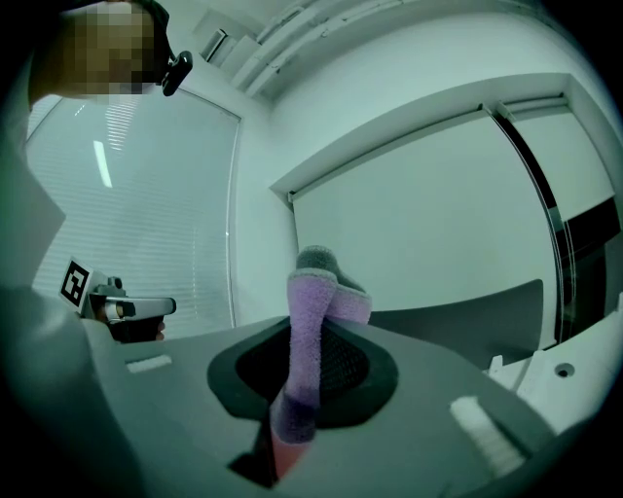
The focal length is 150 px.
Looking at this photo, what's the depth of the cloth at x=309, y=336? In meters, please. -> Depth: 0.092 meters.
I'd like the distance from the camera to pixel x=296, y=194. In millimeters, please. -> Maybe 978 millimeters.
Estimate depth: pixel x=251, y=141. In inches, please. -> I'd estimate 33.8 inches.
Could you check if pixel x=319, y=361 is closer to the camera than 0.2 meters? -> yes
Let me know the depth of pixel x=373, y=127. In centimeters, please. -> Its depth is about 56.4 centimeters.
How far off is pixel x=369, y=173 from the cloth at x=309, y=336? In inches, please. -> Estimated: 30.6 inches.
